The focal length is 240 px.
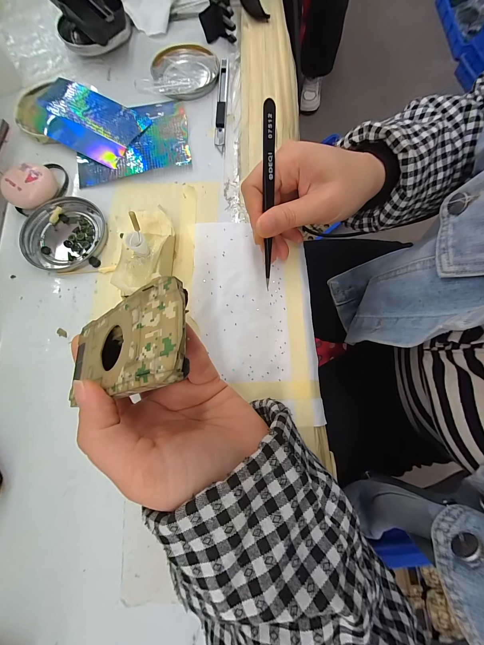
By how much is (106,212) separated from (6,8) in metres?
0.362

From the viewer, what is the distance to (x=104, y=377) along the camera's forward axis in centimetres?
12.5

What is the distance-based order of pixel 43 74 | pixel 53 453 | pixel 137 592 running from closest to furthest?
1. pixel 137 592
2. pixel 53 453
3. pixel 43 74

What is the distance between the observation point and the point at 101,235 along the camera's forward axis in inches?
9.58

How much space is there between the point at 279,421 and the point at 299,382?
8.1cm

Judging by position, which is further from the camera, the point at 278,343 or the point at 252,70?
the point at 252,70

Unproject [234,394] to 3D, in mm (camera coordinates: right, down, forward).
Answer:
(-5, 49, 166)

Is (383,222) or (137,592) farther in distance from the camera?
(383,222)

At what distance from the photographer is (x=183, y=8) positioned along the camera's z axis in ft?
1.054

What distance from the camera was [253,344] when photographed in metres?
0.215

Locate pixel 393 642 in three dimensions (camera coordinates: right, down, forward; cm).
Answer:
(7.6, 16.1, 12.3)

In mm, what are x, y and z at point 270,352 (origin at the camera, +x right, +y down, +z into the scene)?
(25, 26, 212)

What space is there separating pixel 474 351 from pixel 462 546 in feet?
0.405

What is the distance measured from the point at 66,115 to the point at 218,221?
210mm

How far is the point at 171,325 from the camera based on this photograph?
104 millimetres

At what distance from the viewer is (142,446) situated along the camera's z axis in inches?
4.36

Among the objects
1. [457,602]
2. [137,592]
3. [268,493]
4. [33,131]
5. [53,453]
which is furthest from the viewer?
[33,131]

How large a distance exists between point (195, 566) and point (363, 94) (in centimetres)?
197.4

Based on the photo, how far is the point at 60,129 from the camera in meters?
0.264

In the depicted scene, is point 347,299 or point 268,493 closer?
point 268,493

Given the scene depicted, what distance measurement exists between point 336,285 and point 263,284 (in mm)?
189

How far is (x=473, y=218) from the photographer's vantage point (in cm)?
18.2

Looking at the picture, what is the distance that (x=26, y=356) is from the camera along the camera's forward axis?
0.215 metres
